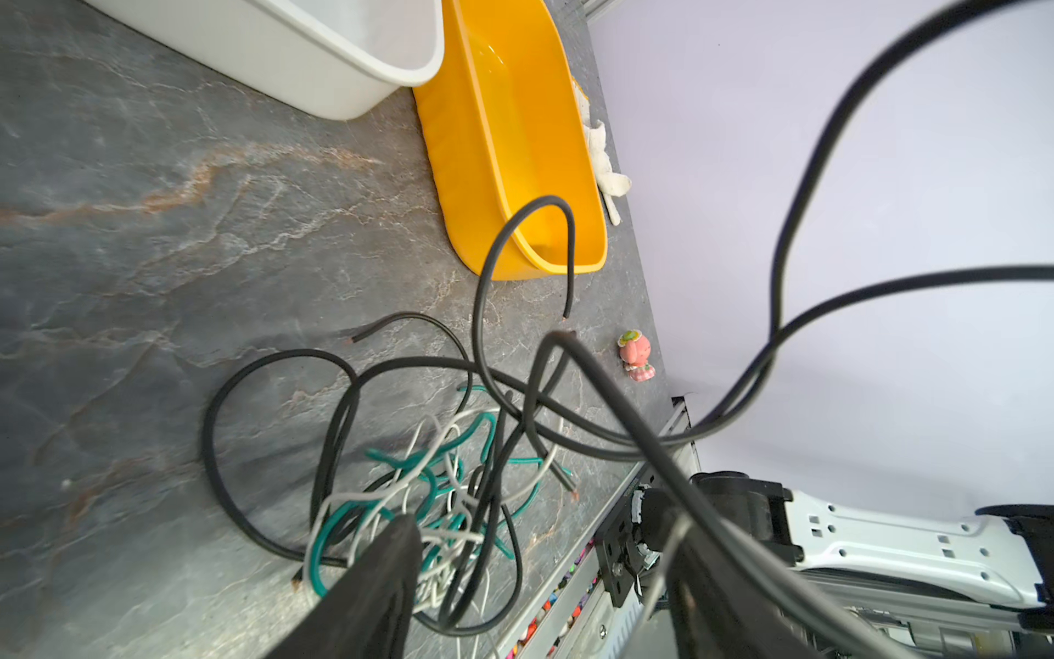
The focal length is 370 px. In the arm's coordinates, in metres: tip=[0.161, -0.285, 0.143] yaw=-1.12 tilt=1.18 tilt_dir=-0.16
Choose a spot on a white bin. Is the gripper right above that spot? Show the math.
White bin: at (327, 56)
Going straight down, the gripper lands at: (290, 520)
Error right in the picture ≈ -0.052 m (as if seen from straight overhead; perspective puts the point's pixel right of the landing spot)
Error up in the picture ≈ 0.171 m
Picture right, in the arm's axes = (cos(yaw), sin(yaw)) = (cos(-1.12), sin(-1.12)) = (0.436, -0.900)
Picture up, in the arm's axes = (-sin(yaw), cos(yaw)) = (0.900, 0.436)
Move = error right * picture right + error up * picture up = -0.052 * (0.436, -0.900) + 0.171 * (0.900, 0.436) = (0.131, 0.121) m
Target = tip + move = (0.161, -0.285) + (0.131, 0.121) = (0.292, -0.164) m
Length of the move = sqrt(0.131^2 + 0.121^2) = 0.178 m
Lined up (within 0.02 m)? 0.178 >= 0.02, so no
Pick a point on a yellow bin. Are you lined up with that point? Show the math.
Yellow bin: at (517, 143)
Going straight down, the gripper lands at: (290, 520)
Error right in the picture ≈ 0.136 m
Error up in the picture ≈ 0.314 m
Picture right, in the arm's axes = (cos(yaw), sin(yaw)) = (cos(-1.12), sin(-1.12)) = (0.436, -0.900)
Picture up, in the arm's axes = (-sin(yaw), cos(yaw)) = (0.900, 0.436)
Move = error right * picture right + error up * picture up = 0.136 * (0.436, -0.900) + 0.314 * (0.900, 0.436) = (0.342, 0.015) m
Target = tip + move = (0.161, -0.285) + (0.342, 0.015) = (0.503, -0.270) m
Length of the move = sqrt(0.342^2 + 0.015^2) = 0.342 m
Lined up (within 0.02 m)? 0.342 >= 0.02, so no
